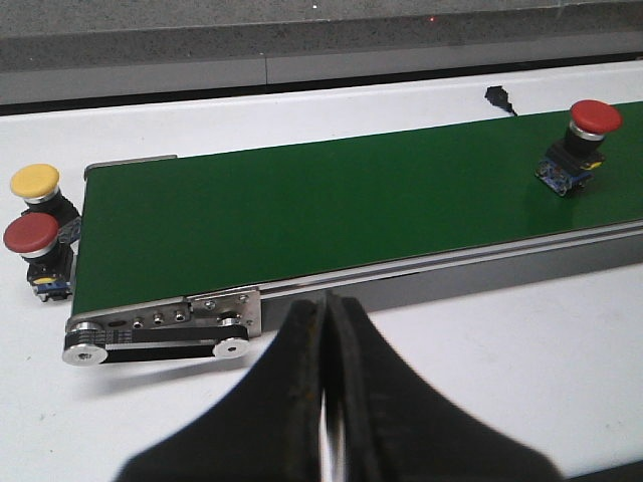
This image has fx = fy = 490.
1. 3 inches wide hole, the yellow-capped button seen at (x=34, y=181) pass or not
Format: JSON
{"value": true}
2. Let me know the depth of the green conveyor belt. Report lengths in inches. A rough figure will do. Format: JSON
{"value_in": 16}
